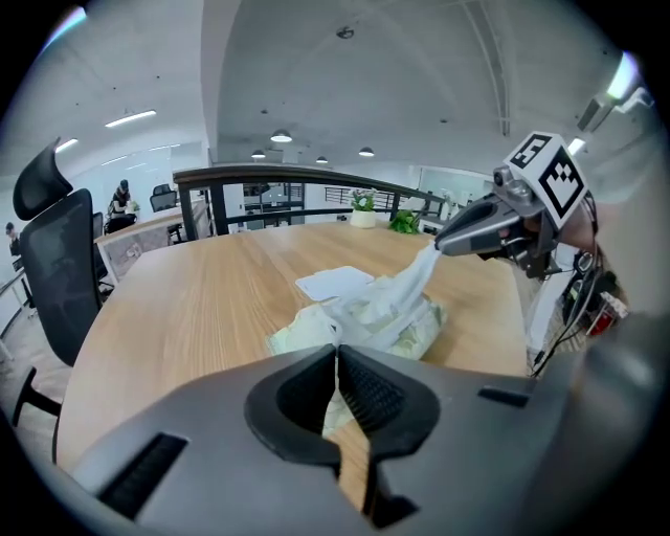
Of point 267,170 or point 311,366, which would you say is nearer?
point 311,366

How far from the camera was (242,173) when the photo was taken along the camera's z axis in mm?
575

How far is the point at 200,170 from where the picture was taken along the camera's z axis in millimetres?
468

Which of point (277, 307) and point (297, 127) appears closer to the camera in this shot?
point (277, 307)

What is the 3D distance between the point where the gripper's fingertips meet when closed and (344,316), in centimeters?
3.1

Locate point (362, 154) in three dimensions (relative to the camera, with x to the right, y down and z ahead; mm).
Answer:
(975, -3828, 4638)

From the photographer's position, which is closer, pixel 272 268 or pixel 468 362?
pixel 468 362

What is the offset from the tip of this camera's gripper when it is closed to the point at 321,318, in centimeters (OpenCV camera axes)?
(-1.9, -0.7, 2.9)

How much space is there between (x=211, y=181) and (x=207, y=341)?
695 millimetres

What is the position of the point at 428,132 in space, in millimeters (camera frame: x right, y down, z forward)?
(2671, -3811, 3238)

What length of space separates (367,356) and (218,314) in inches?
8.65

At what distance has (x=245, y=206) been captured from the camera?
5.437 metres

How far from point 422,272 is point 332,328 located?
0.394ft

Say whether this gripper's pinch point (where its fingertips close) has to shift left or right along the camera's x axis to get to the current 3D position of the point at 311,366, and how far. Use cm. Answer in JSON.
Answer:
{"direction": "left", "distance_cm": 2.0}

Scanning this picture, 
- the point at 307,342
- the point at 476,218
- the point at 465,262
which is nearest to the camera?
the point at 307,342

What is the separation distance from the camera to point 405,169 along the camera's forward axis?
4653 mm

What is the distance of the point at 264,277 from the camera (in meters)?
0.294

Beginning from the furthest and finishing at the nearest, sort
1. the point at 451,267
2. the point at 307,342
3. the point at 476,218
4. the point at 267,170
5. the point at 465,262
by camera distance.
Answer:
the point at 267,170
the point at 465,262
the point at 451,267
the point at 476,218
the point at 307,342

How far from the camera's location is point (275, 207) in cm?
571.0

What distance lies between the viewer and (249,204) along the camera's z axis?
5435mm

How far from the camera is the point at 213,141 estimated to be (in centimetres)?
264.6

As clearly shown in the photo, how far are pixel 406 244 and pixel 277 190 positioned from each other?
6.397 meters

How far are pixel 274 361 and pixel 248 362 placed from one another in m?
0.105

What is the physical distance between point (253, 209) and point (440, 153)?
263.07 inches

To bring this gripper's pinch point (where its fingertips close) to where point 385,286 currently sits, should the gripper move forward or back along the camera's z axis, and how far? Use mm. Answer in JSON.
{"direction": "forward", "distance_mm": 62}

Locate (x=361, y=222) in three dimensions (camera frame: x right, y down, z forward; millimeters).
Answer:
(130, -211, 720)

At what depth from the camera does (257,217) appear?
2.499ft
